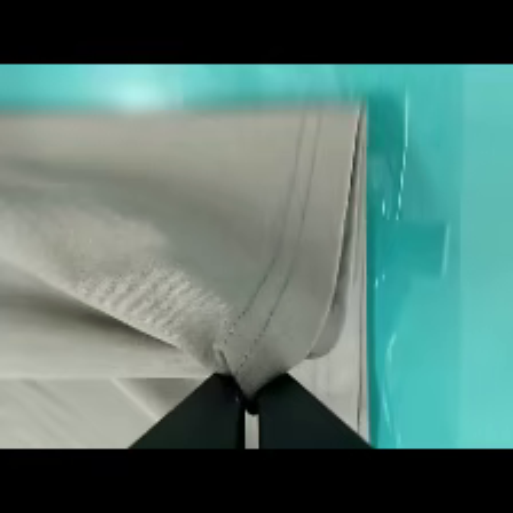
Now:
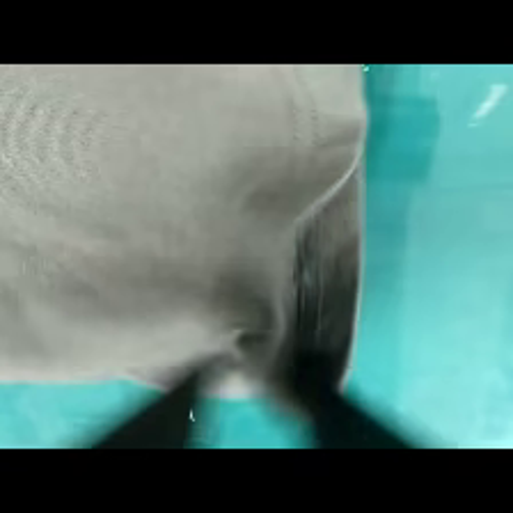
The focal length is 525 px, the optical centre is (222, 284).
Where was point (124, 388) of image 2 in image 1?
out of view
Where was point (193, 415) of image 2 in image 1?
on the gripper
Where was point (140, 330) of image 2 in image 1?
out of view
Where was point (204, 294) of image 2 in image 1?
out of view
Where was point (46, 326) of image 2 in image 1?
out of view
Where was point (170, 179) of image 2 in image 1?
out of view
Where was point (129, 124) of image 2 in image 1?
out of view
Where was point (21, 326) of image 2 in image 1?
out of view
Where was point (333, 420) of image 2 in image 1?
on the gripper
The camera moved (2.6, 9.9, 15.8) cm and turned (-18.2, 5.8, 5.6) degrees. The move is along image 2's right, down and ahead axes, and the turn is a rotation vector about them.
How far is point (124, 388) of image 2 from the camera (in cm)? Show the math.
In image 1: out of view, so can't triangulate
Estimated depth ≈ 22.7 cm
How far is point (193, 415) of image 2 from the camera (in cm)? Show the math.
In image 1: it moves with the camera, so can't triangulate
Estimated depth ≈ 12.2 cm
